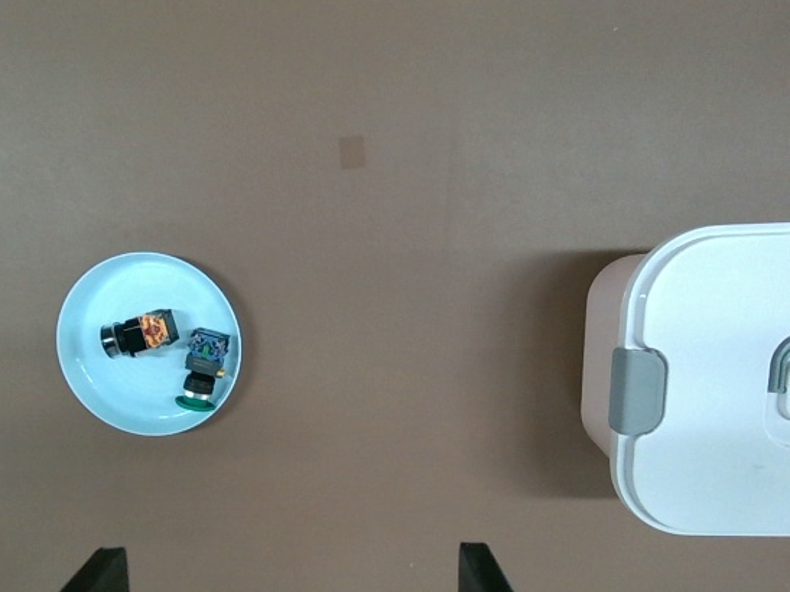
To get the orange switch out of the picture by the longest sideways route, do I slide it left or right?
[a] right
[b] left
[a] right

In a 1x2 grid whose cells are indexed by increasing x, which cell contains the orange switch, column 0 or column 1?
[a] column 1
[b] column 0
[b] column 0

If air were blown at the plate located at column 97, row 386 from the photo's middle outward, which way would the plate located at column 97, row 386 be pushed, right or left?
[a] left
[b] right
[a] left

